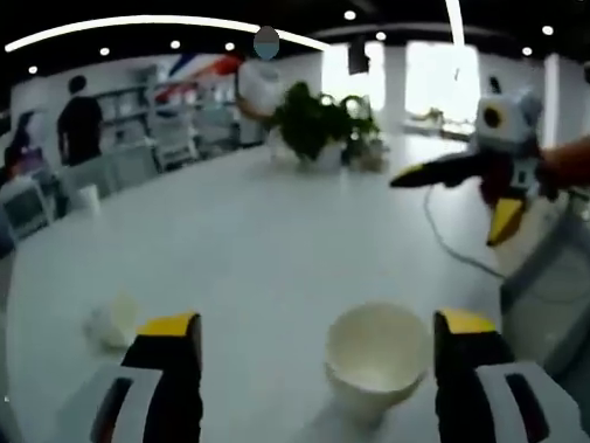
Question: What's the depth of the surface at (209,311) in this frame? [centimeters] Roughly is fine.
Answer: 31

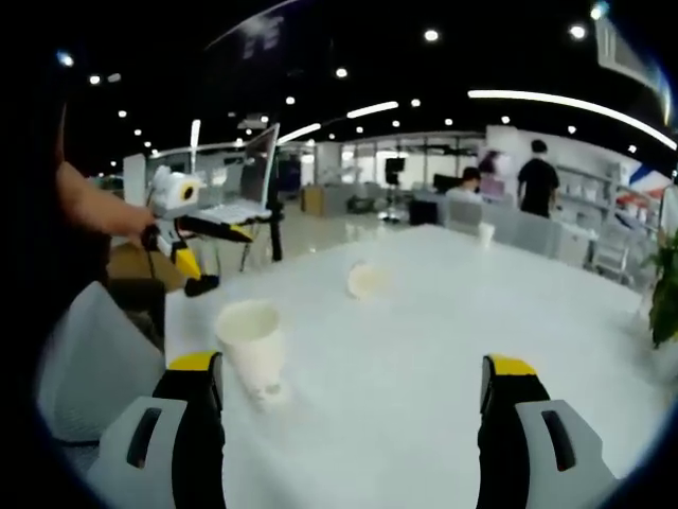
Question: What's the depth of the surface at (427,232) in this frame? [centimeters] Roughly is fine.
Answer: 100

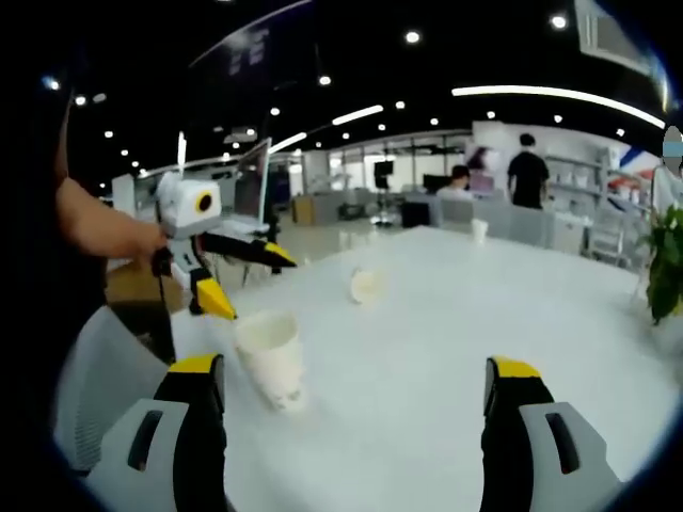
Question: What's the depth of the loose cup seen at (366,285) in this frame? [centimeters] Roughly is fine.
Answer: 49

